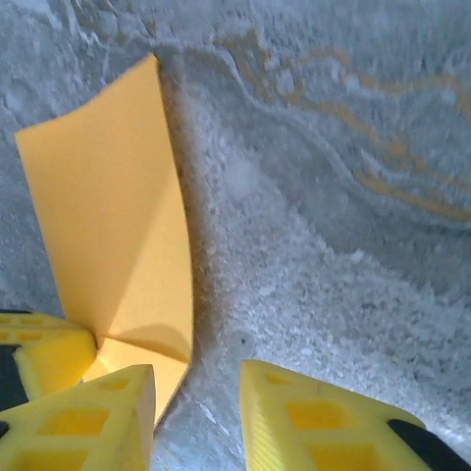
<question>By how much, and which way, is the orange-yellow paper plane seen at (104, 183) off to the side of the gripper?</question>
<answer>My estimate is 3.7 cm left.</answer>
<question>need the TCP aimed at the orange-yellow paper plane seen at (104, 183), camera frame up or down?</question>
<answer>Shift up.</answer>
<question>What is the depth gap between the gripper fingertips and the orange-yellow paper plane seen at (104, 183), along the approach direction only?</question>
<answer>8.1 cm from the fingertips.</answer>
